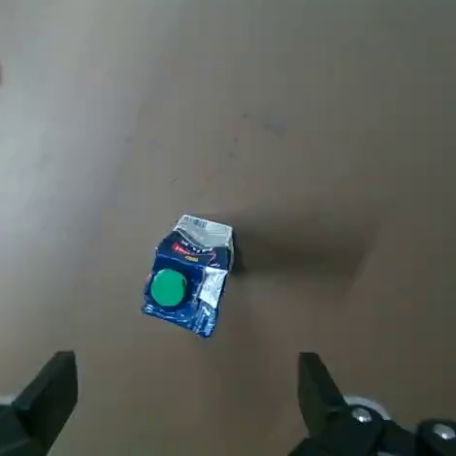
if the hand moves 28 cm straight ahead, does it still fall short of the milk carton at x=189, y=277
no
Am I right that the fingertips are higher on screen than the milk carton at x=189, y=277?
no
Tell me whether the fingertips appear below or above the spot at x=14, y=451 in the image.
above
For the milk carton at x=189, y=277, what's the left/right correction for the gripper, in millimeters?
left 11 mm
